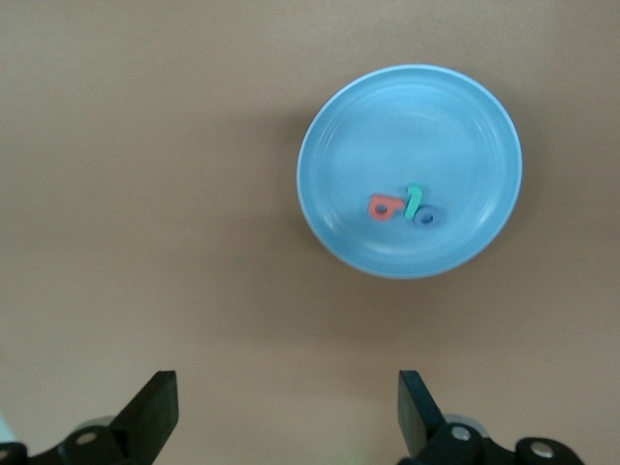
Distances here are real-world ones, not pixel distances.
distance the spot at x=143, y=369 and the spot at x=512, y=378
Answer:
about 48.4 cm
Calculate the distance from the spot at x=313, y=205 to the spot at x=139, y=130.
Answer:
about 19.4 cm
Guess how far the spot at x=139, y=130 is from the lens.
Answer:
about 38.0 cm
Find the distance between the spot at x=15, y=402 and the camera.
Answer:
about 60.7 cm
